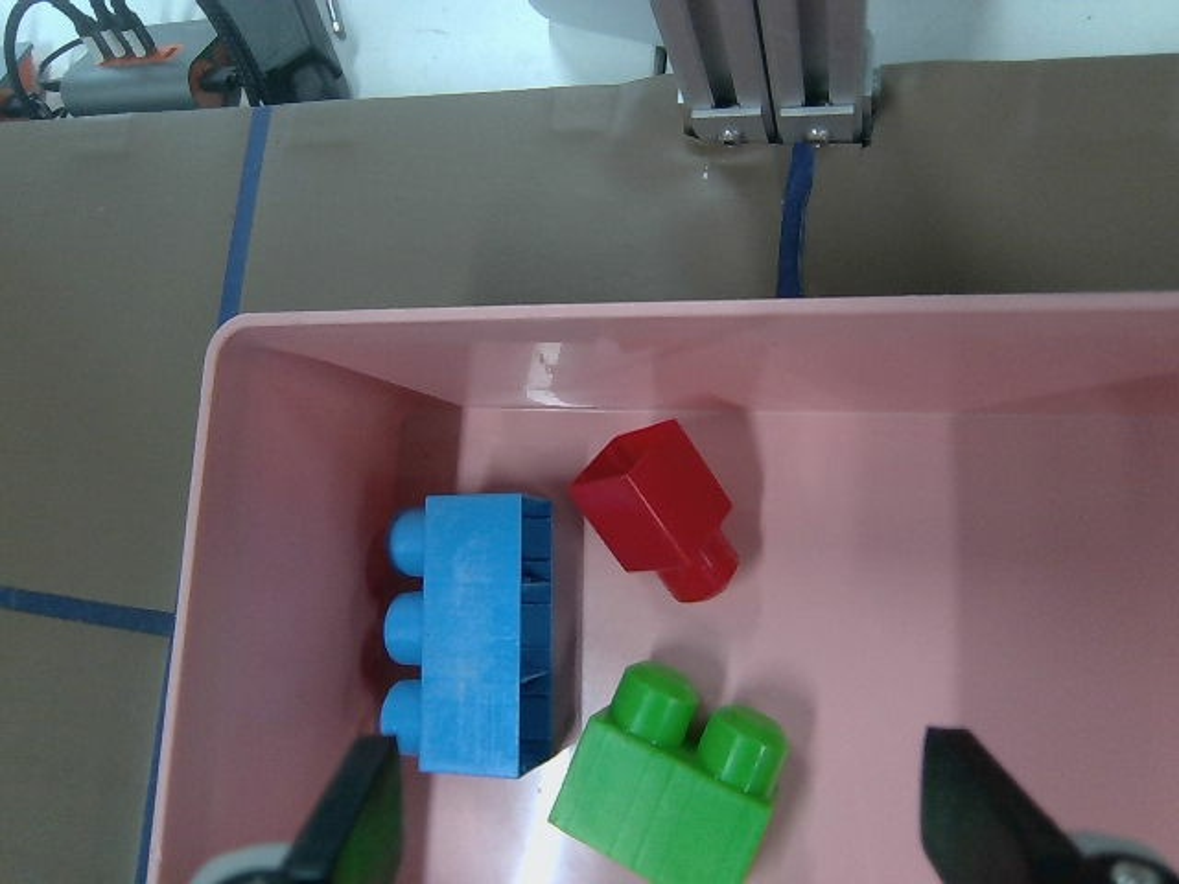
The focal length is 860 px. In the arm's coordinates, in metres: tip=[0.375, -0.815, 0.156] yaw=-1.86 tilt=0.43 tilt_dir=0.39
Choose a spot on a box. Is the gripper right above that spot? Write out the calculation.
Box: pixel (947, 470)
Where the gripper would land: (747, 691)
Error right in the picture: about 0.073 m
Error up in the picture: about 0.072 m
Picture right, in the arm's axes = (cos(yaw), sin(yaw)) = (cos(-1.86), sin(-1.86)) = (-0.285, -0.958)
Picture up, in the arm's axes = (-sin(yaw), cos(yaw)) = (0.958, -0.285)
Move = error right * picture right + error up * picture up = 0.073 * (-0.285, -0.958) + 0.072 * (0.958, -0.285) = (0.048, -0.090) m
Target = tip + move = (0.375, -0.815) + (0.048, -0.090) = (0.423, -0.905) m
Distance to move = sqrt(0.048^2 + (-0.090)^2) = 0.102 m
Lined up (within 0.02 m)? 0.102 >= 0.02, so no
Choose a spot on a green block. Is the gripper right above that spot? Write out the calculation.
Green block: pixel (673, 809)
Where the gripper would land: (747, 691)
Error right in the picture: about -0.021 m
Error up in the picture: about -0.032 m
Picture right, in the arm's axes = (cos(yaw), sin(yaw)) = (cos(-1.86), sin(-1.86)) = (-0.285, -0.958)
Picture up, in the arm's axes = (-sin(yaw), cos(yaw)) = (0.958, -0.285)
Move = error right * picture right + error up * picture up = -0.021 * (-0.285, -0.958) + (-0.032) * (0.958, -0.285) = (-0.025, 0.029) m
Target = tip + move = (0.375, -0.815) + (-0.025, 0.029) = (0.350, -0.786) m
Distance to move = sqrt((-0.025)^2 + 0.029^2) = 0.038 m
Lined up (within 0.02 m)? 0.038 >= 0.02, so no
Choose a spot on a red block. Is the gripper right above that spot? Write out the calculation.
Red block: pixel (649, 492)
Where the gripper would land: (747, 691)
Error right in the picture: about -0.023 m
Error up in the picture: about 0.066 m
Picture right, in the arm's axes = (cos(yaw), sin(yaw)) = (cos(-1.86), sin(-1.86)) = (-0.285, -0.958)
Picture up, in the arm's axes = (-sin(yaw), cos(yaw)) = (0.958, -0.285)
Move = error right * picture right + error up * picture up = -0.023 * (-0.285, -0.958) + 0.066 * (0.958, -0.285) = (0.070, 0.003) m
Target = tip + move = (0.375, -0.815) + (0.070, 0.003) = (0.445, -0.812) m
Distance to move = sqrt(0.070^2 + 0.003^2) = 0.070 m
Lined up (within 0.02 m)? 0.070 >= 0.02, so no
